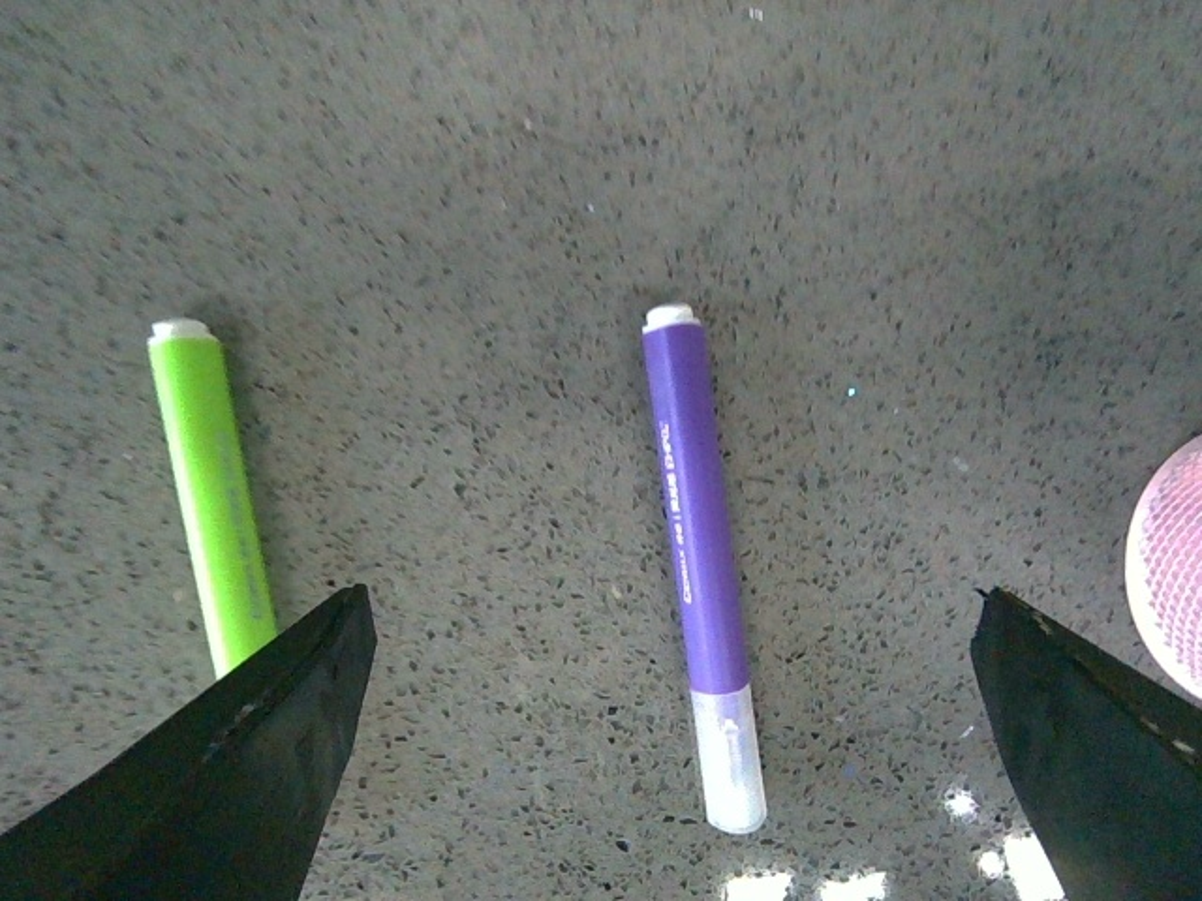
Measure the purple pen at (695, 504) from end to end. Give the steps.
Actual size: about 13.2 cm
Opposite edges: (669, 305), (739, 831)
Apparent size = sqrt((739 - 669)^2 + (831 - 305)^2) = 531 px
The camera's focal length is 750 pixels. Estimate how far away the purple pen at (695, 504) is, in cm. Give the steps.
Depth = focal length * actual size / apparent size = 750 * 13.2 / 531 = 18.6 cm
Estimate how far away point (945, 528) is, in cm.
20.2
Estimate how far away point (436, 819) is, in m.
0.189
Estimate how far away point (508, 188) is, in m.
0.197
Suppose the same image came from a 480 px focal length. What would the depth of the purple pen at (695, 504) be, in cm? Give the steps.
Depth = focal length * actual size / apparent size = 480 * 13.2 / 531 = 11.9 cm
